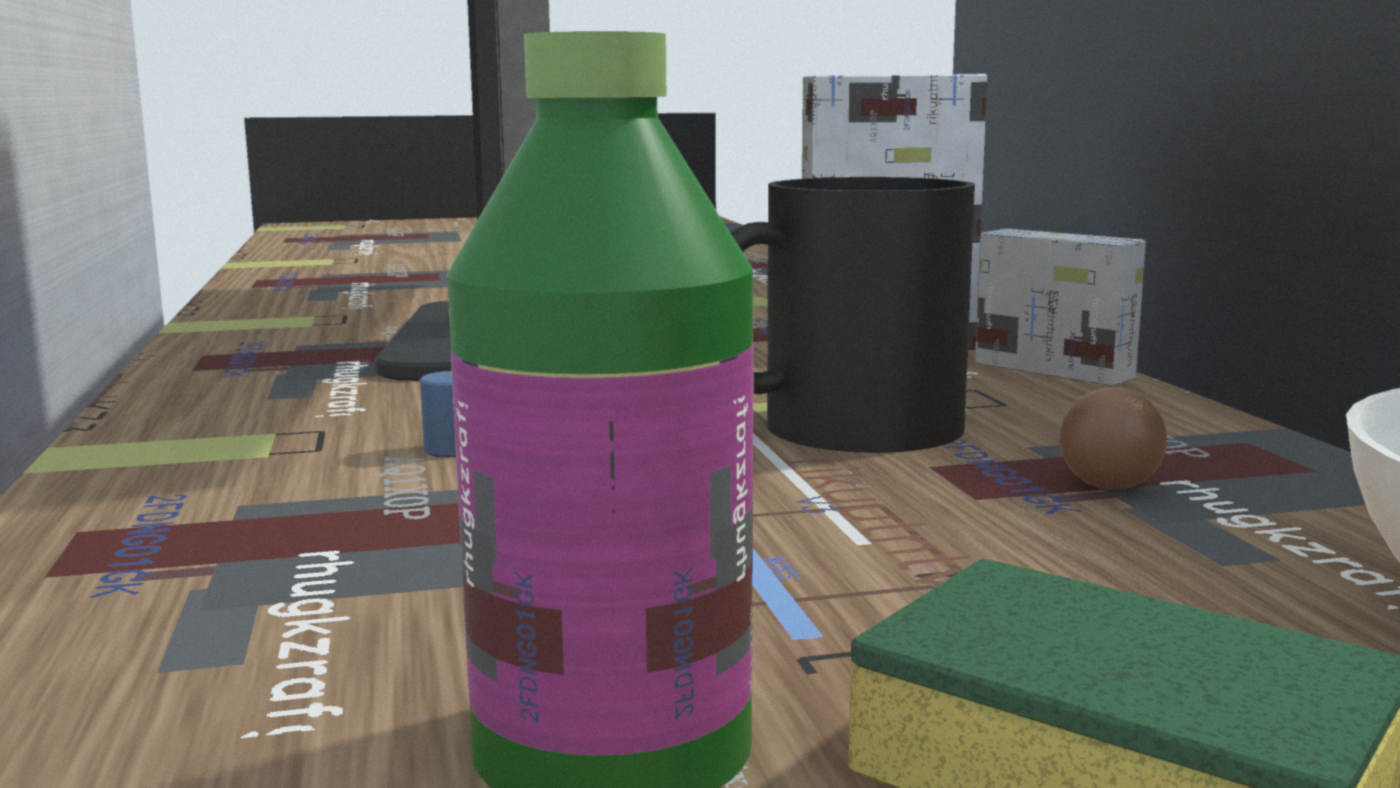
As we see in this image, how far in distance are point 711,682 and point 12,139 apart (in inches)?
36.22

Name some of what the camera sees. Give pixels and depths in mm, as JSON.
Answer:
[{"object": "ball", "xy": [1113, 438], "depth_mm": 481}, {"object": "bottle", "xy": [604, 443], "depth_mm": 259}]

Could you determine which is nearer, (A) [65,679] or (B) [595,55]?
(B) [595,55]

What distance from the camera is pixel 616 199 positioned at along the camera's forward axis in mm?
259

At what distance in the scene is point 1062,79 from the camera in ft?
4.737

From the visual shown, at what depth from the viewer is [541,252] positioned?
25.6 cm

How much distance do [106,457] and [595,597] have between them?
37.4 cm

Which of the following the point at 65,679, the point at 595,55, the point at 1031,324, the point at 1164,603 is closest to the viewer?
the point at 595,55

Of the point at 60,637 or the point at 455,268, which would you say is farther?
the point at 60,637

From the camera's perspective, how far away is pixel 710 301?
0.262 metres

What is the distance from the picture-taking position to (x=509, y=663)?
276mm

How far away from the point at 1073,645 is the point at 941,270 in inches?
11.16

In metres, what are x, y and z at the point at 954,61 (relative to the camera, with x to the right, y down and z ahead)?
(0.340, -0.444, 1.716)

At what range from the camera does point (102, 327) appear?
1.244 metres

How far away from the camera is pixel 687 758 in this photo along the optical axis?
281mm

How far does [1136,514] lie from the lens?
0.473 metres

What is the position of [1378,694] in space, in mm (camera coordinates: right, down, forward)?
(137, 61, 260)

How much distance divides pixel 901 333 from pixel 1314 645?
0.278 m
